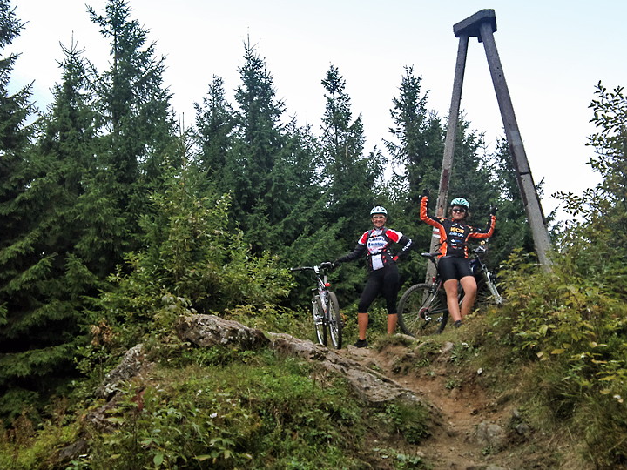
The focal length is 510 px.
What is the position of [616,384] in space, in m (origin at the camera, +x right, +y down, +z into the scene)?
(2.25, 1.11, 3.78)

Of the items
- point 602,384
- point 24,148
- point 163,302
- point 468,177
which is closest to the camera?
point 602,384

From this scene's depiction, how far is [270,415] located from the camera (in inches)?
178

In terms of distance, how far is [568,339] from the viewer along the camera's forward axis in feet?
15.5

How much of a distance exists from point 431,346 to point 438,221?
8.15ft

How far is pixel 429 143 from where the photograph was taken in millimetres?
22027

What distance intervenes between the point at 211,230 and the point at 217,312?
229 centimetres

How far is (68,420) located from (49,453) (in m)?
3.98

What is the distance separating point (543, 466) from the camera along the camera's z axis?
4.02m

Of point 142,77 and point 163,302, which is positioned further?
point 142,77

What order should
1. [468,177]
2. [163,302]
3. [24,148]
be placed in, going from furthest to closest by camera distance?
[468,177], [24,148], [163,302]

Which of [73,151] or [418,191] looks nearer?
[73,151]

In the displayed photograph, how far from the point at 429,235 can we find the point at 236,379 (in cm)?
1502

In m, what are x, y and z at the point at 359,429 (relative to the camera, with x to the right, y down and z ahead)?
(0.43, 1.81, 4.75)

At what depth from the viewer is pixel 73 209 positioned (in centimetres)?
1434

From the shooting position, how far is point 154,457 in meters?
3.76

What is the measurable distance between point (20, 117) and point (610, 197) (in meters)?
15.3

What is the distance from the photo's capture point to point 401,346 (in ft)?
25.6

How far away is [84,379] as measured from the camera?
1149 cm

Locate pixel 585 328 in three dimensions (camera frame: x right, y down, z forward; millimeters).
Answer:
(2498, 859, 4670)

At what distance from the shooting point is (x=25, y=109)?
15.2m

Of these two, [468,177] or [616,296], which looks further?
[468,177]

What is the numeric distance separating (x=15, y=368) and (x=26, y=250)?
313 cm
